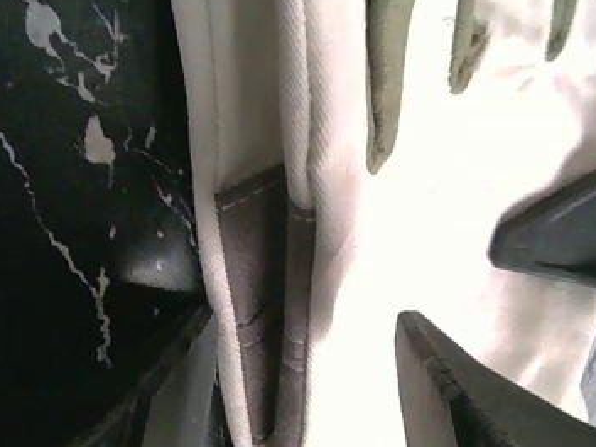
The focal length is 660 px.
Operator: Along the viewing direction, how far away is point (x=346, y=203) (meters)?
Robot: It's roughly 0.127 m from the lens.
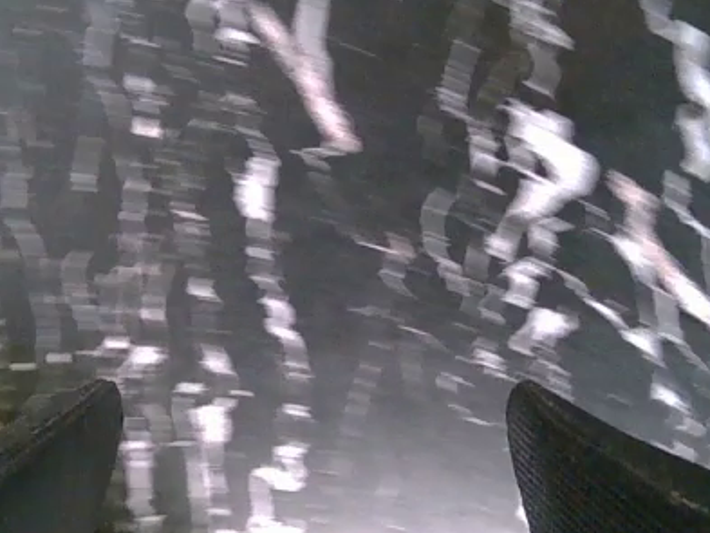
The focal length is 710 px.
Operator: Along the viewing direction, how far away is point (x=230, y=385) (meters)?
Robot: It's roughly 0.323 m from the lens.
